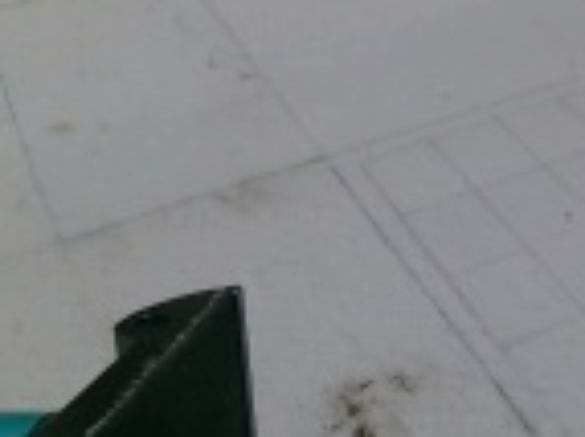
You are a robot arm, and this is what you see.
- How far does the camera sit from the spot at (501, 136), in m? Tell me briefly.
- Maybe 0.231 m.
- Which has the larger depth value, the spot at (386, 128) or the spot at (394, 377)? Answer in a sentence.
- The spot at (386, 128) is further.
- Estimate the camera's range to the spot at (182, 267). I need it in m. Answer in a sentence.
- I'd estimate 0.208 m.
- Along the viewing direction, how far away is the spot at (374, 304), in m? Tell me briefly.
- Estimated at 0.190 m.
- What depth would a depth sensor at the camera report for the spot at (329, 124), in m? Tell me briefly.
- Depth: 0.245 m.
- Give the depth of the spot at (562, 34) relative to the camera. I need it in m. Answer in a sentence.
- The spot at (562, 34) sits about 0.269 m away.
